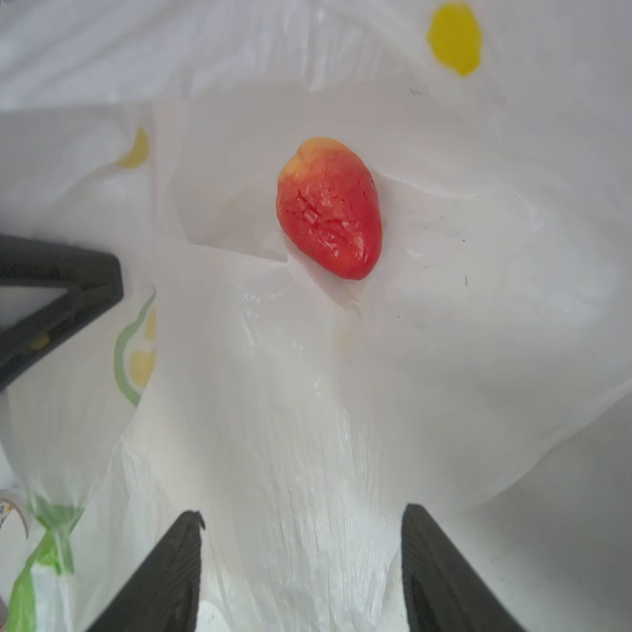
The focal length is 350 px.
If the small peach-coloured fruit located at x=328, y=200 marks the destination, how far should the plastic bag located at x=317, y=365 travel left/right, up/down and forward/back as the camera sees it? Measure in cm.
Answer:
right: 0.5, then up: 8.6, then back: 0.8
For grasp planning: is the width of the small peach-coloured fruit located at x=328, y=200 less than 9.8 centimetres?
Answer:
Yep
